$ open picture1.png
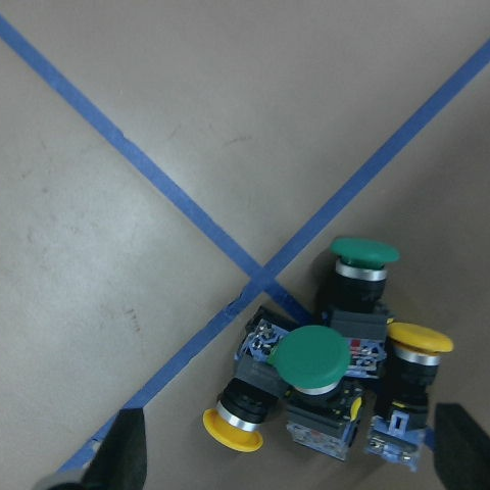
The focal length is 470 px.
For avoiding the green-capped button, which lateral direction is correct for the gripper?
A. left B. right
A.
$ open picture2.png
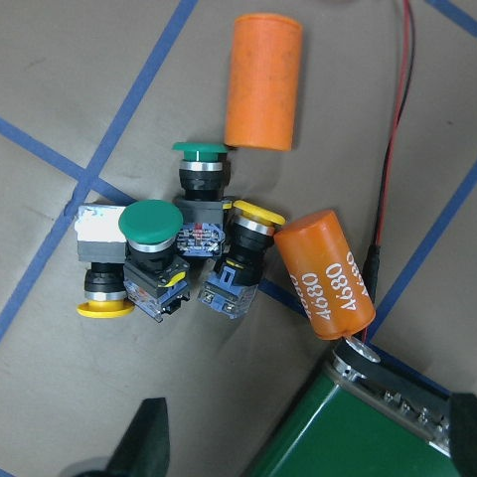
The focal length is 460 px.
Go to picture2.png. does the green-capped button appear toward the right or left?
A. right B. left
B.
